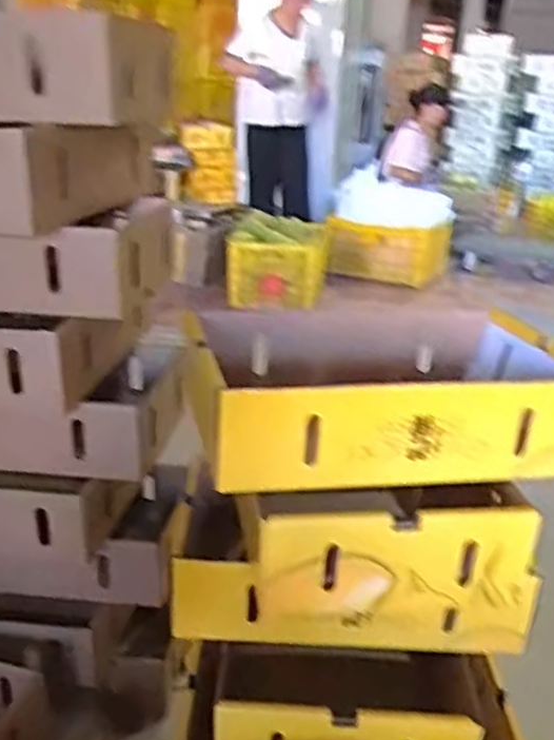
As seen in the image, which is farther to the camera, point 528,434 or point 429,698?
point 429,698

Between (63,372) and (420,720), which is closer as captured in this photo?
(420,720)

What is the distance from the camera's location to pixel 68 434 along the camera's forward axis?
1050 mm

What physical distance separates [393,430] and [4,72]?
0.77 m

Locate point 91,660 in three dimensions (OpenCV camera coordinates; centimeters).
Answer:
(-26.9, 41.9, 110.7)

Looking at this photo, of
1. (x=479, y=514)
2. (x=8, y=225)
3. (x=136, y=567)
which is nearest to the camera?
(x=479, y=514)

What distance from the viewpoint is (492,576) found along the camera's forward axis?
0.81m

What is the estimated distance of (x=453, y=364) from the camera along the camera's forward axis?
1120 mm

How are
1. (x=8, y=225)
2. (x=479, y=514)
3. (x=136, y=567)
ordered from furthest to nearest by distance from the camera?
(x=136, y=567) → (x=8, y=225) → (x=479, y=514)

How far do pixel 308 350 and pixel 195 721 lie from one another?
1.641ft

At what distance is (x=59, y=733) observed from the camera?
3.619 feet

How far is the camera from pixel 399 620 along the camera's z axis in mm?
913

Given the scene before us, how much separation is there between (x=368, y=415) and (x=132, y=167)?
574mm

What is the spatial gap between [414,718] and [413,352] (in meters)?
0.48

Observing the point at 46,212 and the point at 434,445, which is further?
the point at 46,212

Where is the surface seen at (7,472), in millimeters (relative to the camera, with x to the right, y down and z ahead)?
(-361, 139, 1050)

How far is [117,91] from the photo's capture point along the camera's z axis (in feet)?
3.32

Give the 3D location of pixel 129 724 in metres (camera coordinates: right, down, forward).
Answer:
(-0.239, 0.573, 1.230)

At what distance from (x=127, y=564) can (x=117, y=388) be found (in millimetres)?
281

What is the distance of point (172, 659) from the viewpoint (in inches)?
48.47

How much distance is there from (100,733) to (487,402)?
805 mm

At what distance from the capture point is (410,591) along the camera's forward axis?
0.81 metres

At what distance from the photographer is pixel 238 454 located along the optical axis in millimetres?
789
